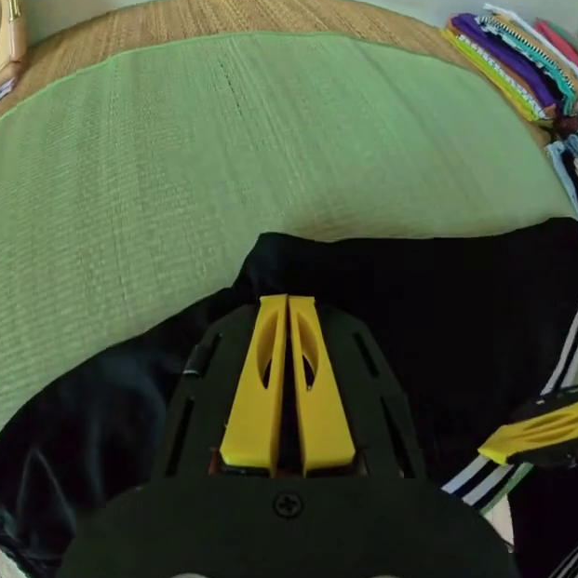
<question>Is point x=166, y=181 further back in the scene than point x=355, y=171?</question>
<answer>No.</answer>
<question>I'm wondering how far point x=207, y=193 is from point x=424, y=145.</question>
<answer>0.271 m.</answer>
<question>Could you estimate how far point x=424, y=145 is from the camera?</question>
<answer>0.283 m.</answer>
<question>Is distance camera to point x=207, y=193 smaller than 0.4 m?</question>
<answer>Yes.</answer>
